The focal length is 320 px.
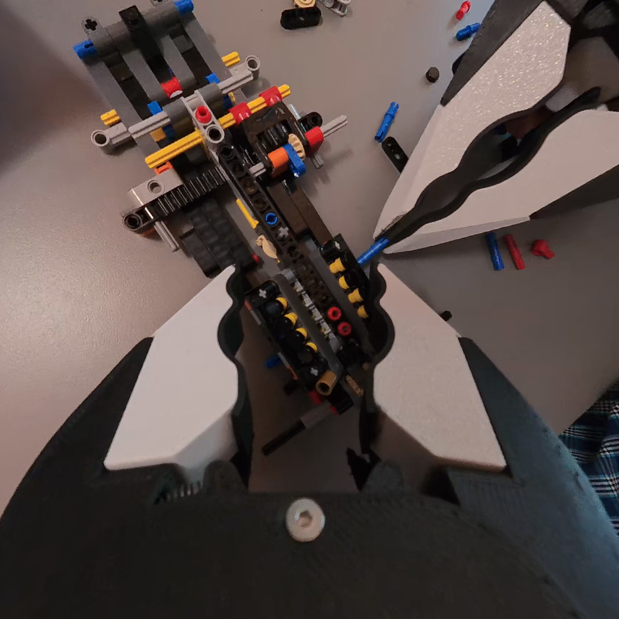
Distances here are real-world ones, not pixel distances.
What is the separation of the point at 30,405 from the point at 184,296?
0.078 meters

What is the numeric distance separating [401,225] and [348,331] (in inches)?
2.55

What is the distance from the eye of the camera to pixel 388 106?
0.609 feet

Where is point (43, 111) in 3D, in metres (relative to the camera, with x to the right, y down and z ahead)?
(-0.120, -0.090, 0.139)

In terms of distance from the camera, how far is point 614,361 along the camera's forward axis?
227 millimetres

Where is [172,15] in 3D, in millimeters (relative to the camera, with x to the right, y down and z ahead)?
(-62, -133, 138)

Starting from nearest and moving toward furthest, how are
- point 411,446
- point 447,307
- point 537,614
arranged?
point 537,614 < point 411,446 < point 447,307

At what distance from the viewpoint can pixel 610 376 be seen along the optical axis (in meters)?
0.226

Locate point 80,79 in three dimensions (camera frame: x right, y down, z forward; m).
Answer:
(-0.107, -0.107, 0.143)

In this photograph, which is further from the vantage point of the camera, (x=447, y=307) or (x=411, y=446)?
(x=447, y=307)

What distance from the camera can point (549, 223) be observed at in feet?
0.706

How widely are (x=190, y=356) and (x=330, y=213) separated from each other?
119 millimetres

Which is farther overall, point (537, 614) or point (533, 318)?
point (533, 318)

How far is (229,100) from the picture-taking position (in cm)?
13.4

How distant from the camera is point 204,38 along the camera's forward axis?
0.147m

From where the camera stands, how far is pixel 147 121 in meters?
0.125

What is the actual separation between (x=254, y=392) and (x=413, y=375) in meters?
0.101

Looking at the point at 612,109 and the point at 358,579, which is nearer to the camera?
the point at 358,579

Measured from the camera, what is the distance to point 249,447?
157mm

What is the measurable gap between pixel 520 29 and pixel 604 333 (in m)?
0.210

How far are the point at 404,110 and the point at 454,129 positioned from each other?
0.246 feet

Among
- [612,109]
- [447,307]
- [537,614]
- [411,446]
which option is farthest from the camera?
[447,307]

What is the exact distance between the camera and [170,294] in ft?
0.500
